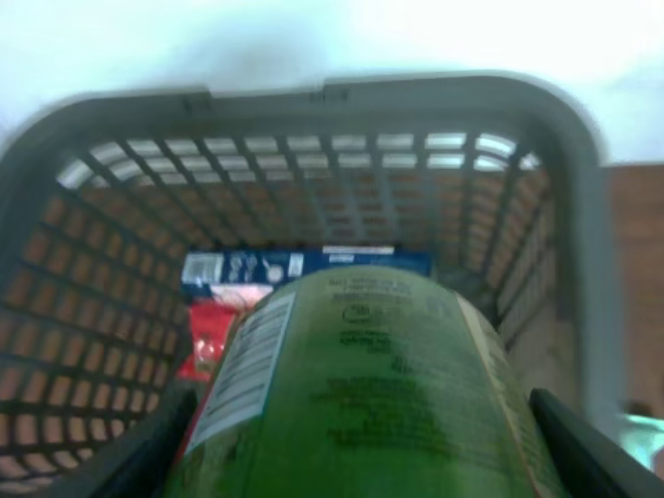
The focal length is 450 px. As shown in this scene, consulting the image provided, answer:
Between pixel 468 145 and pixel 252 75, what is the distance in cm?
25.7

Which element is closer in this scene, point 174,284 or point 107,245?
point 107,245

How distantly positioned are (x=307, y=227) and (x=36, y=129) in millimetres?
246

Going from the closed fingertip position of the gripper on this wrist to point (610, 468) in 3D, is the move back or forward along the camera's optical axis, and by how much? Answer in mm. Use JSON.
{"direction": "back", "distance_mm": 20}

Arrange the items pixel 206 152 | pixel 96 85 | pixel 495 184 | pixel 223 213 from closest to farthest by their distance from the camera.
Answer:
1. pixel 495 184
2. pixel 206 152
3. pixel 223 213
4. pixel 96 85

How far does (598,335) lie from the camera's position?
202 millimetres

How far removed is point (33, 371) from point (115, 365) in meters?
0.093

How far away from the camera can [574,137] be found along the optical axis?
255 mm

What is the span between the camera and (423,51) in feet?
1.352

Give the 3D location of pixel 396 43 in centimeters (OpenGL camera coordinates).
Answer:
(6.0, 18.9, -40.8)

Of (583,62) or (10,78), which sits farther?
(10,78)

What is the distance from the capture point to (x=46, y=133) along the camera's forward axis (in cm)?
38.1

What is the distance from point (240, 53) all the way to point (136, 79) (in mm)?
134

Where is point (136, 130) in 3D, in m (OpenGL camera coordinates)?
(-0.156, 0.095, -0.370)

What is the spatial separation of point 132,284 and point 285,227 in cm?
16.6

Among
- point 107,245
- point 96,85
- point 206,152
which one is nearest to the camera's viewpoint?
point 206,152

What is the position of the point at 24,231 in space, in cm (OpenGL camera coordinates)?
(-23.5, 1.3, -36.0)

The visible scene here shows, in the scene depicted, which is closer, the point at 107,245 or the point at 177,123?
the point at 177,123

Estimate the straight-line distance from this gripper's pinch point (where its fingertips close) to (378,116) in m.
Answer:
0.259

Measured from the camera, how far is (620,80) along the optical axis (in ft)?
1.346

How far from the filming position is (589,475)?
0.257 ft

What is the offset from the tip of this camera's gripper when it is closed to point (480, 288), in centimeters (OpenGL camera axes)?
(15.0, -0.7, -36.9)

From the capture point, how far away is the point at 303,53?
43.4 cm

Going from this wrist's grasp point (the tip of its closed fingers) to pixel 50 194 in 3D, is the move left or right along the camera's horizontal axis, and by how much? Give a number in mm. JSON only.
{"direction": "left", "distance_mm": 234}

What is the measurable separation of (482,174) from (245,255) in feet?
0.872

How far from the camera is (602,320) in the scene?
205 mm

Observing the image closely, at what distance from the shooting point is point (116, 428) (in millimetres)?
89
